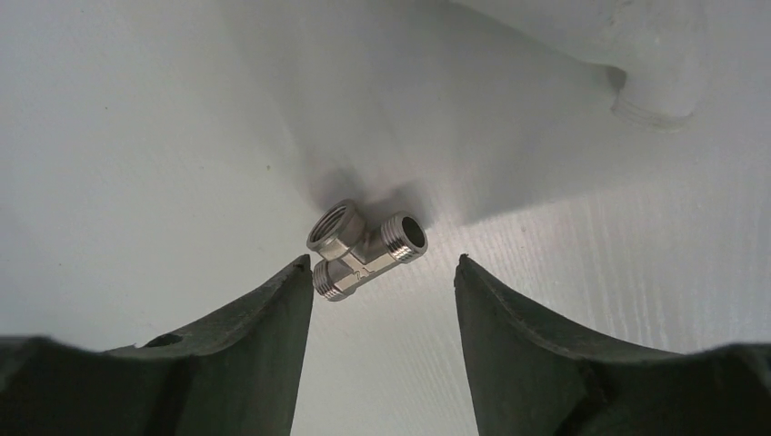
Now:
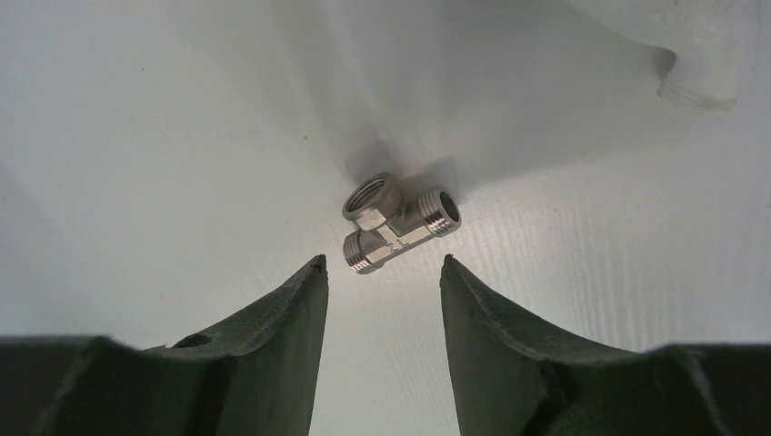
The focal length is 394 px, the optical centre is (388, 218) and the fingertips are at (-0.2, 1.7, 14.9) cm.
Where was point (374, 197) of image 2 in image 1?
[335, 226]
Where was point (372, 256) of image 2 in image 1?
[340, 284]
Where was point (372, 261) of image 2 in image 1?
[341, 289]
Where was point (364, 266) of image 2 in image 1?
[334, 294]
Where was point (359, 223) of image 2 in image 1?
[322, 253]
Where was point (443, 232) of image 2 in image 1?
[408, 259]
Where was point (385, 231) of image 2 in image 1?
[350, 259]
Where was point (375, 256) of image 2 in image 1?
[344, 284]
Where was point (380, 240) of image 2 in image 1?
[346, 268]
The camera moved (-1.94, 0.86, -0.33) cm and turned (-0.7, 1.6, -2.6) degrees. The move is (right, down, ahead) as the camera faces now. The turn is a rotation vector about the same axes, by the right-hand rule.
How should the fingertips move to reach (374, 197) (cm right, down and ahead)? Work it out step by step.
In image 1: (335, 226)
Lens distortion: small
Without the rotation = (335, 226) rotated by (0.7, -1.6, 2.6) degrees = (324, 219)
Disparity in x = 324 - 374 = -50 px
Pixels from centre = 324 - 388 = -64 px
Depth = (focal length * move right - pixels from centre * move ahead) / disparity = (394 * (-1.94) - (-64) * (-0.33)) / (-50) = (-764.36 - 21.12) / (-50) = -785.48 / (-50) = 15.7 cm
Right of the camera = (x - centre x) * depth / focal length = (374 - 388) * 15.7 / 394 = -0.6 cm
Down from the camera = (y - centre y) * depth / focal length = (197 - 218) * 15.7 / 394 = -0.8 cm
From the fingertips = (right, down, depth) - fingertips = (-0.6, -0.8, 15.7) - (-0.2, 1.7, 14.9) = (-0.4, -2.5, 0.8) cm
Between the fingers? no
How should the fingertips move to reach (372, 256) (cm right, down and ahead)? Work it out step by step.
In image 1: (340, 284)
Lens distortion: small
Without the rotation = (340, 284) rotated by (0.7, -1.6, 2.6) degrees = (326, 277)
Disparity in x = 326 - 372 = -46 px
Pixels from centre = 326 - 388 = -62 px
Depth = (focal length * move right - pixels from centre * move ahead) / disparity = (394 * (-1.94) - (-62) * (-0.33)) / (-46) = (-764.36 - 20.46) / (-46) = -784.82 / (-46) = 17.1 cm
Right of the camera = (x - centre x) * depth / focal length = (372 - 388) * 17.1 / 394 = -0.7 cm
Down from the camera = (y - centre y) * depth / focal length = (256 - 218) * 17.1 / 394 = 1.6 cm
From the fingertips = (right, down, depth) - fingertips = (-0.7, 1.6, 17.1) - (-0.2, 1.7, 14.9) = (-0.5, -0.1, 2.2) cm
Between the fingers? maybe
